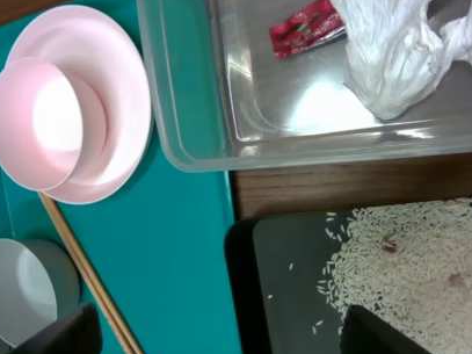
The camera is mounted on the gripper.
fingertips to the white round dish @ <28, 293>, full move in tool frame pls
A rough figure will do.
Left by 22 cm; down by 22 cm; forward by 27 cm
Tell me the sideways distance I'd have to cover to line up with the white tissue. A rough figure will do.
Right by 11 cm
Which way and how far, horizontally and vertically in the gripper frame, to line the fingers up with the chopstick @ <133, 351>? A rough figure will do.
Left by 9 cm; down by 25 cm
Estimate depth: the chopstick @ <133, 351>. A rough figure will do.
About 39 cm
